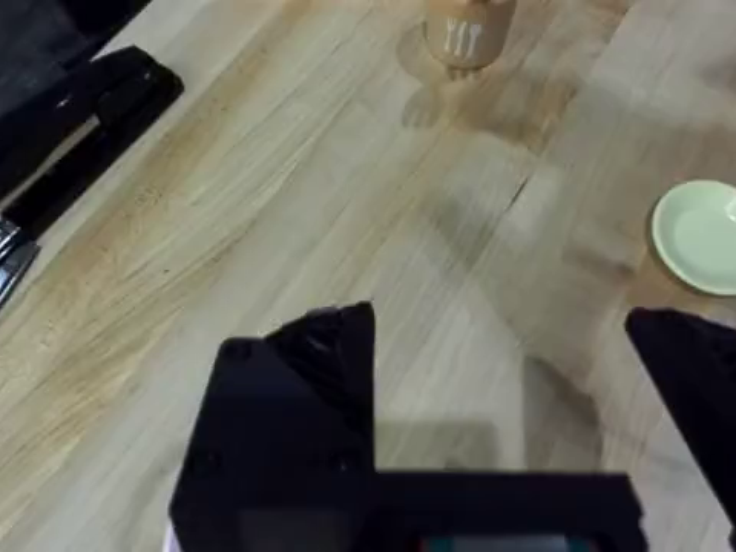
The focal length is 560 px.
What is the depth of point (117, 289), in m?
0.347
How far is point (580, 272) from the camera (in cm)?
35.6
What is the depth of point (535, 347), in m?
0.338
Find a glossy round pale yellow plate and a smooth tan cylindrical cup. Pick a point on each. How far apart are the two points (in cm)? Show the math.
Glossy round pale yellow plate: pixel (715, 235), depth ≈ 36.2 cm
Smooth tan cylindrical cup: pixel (466, 23), depth ≈ 37.5 cm
Difference in the image plane ≈ 21.4 cm
Depth difference = 37.5 - 36.2 = 1.3 cm
Total distance = √(difference in the image plane² + depth difference²) = √(21.4² + 1.3²) = 21.4 cm
